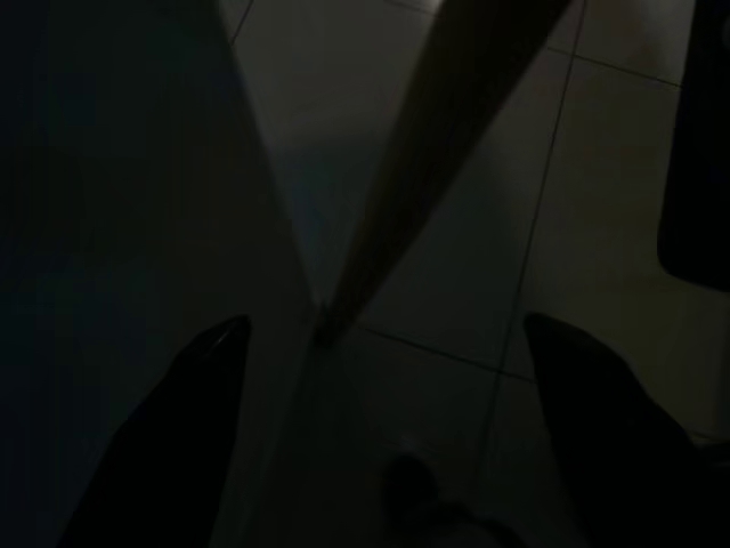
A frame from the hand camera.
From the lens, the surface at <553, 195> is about 778 mm away.
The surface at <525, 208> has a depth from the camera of 768 mm.
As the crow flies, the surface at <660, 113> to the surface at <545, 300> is 420 mm.
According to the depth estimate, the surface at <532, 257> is 745 mm from the camera.
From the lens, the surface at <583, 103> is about 824 mm away.
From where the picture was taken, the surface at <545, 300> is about 724 mm away.
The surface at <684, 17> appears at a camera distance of 867 mm.
